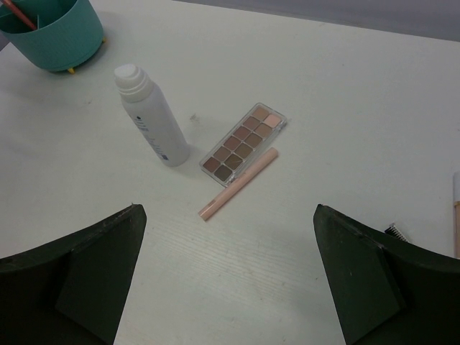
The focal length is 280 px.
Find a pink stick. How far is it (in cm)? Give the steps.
Pixel: (238, 183)
Edges: (201, 217), (276, 149)
Span in pixels = sqrt((276 - 201)**2 + (217 - 149)**2) = 101 px
Real span ~ 12.9 cm
Depth = focal length * real span / span in pixels = 280 * 12.9 / 101 = 35.8 cm
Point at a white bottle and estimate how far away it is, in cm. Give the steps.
Pixel: (149, 116)
Edges: (134, 123), (168, 105)
Span in pixels = sqrt((168 - 134)**2 + (123 - 105)**2) = 38 px
Real span ~ 4.2 cm
Depth = focal length * real span / span in pixels = 280 * 4.2 / 38 = 30.9 cm
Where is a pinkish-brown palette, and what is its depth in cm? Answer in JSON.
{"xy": [244, 141], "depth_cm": 38.7}
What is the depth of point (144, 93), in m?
0.276
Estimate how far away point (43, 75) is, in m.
0.524
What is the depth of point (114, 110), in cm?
45.6
